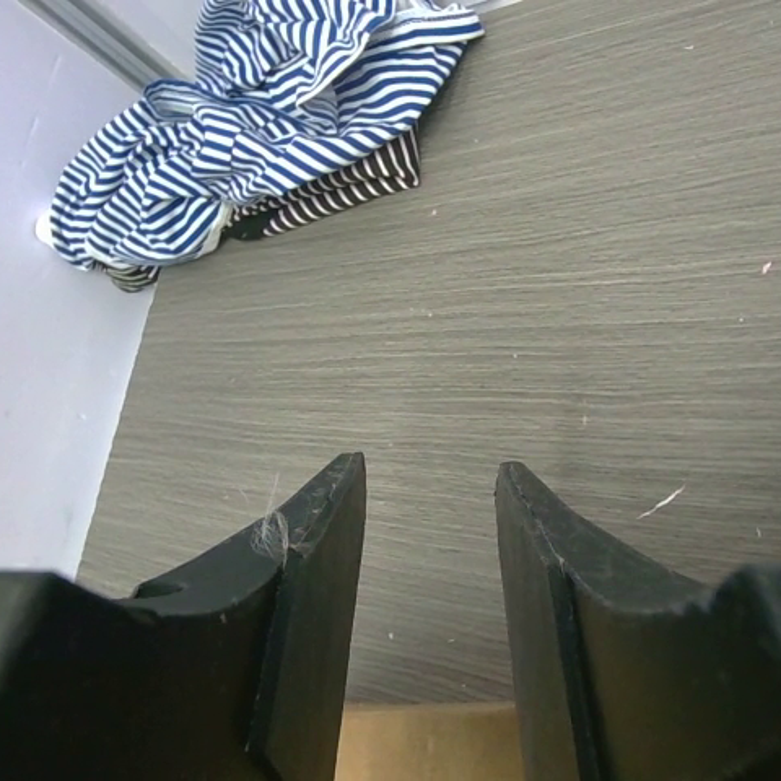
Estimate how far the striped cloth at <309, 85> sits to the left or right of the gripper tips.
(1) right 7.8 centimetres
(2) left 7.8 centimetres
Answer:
2
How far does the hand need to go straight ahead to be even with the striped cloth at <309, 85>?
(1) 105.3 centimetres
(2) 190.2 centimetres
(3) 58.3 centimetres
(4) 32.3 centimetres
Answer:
4
